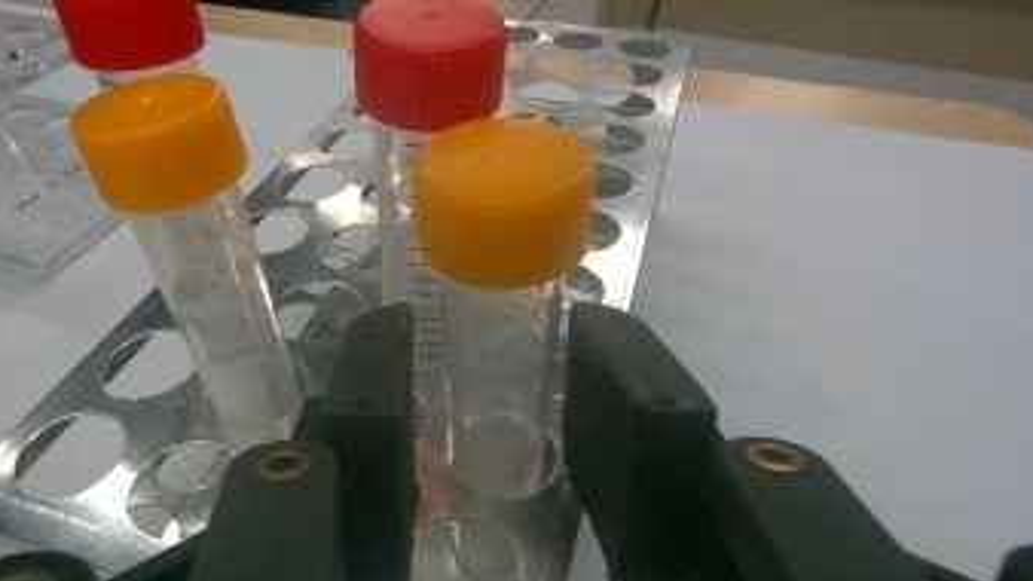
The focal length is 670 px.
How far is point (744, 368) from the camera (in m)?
0.229
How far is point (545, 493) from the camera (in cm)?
10.0
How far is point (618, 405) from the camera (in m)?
0.080
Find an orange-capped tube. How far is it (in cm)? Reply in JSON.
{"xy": [502, 169], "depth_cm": 6.6}
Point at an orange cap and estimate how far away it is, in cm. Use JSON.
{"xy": [157, 133], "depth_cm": 8.3}
